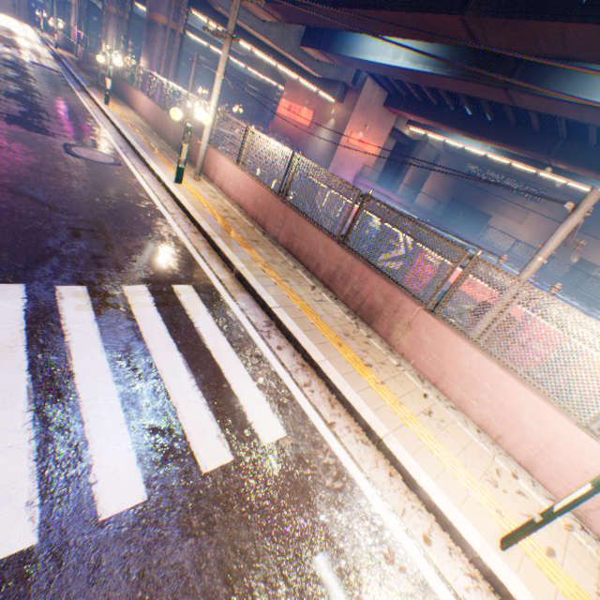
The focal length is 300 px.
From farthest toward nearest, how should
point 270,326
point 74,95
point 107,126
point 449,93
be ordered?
point 449,93, point 74,95, point 107,126, point 270,326

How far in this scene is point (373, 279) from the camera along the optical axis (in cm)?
611

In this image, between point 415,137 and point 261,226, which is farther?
point 415,137

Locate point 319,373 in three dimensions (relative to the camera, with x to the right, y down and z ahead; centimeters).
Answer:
(30, 113, 461)

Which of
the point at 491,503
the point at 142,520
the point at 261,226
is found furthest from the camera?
the point at 261,226

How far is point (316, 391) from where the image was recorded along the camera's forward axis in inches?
173

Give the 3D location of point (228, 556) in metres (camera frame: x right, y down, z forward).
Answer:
(-0.58, 2.07, 2.43)

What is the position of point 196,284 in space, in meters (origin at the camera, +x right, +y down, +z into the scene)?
(-1.89, -0.28, 5.48)

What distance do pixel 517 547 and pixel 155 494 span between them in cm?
385

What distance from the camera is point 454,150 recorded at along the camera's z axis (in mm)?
45531

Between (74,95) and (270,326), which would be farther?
(74,95)

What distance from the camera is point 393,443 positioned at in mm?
3852

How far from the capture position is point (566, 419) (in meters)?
4.05

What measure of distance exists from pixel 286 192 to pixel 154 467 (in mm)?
7048

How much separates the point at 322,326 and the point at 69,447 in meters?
3.89

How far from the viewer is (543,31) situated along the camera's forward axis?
880cm

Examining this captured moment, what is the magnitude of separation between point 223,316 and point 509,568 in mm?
4646

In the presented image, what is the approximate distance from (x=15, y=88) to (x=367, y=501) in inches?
714

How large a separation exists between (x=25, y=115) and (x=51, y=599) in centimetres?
1311

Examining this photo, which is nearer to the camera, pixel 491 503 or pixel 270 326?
pixel 491 503

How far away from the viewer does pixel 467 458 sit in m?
4.16

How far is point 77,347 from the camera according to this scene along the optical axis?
3.46 metres

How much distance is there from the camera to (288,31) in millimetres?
21906
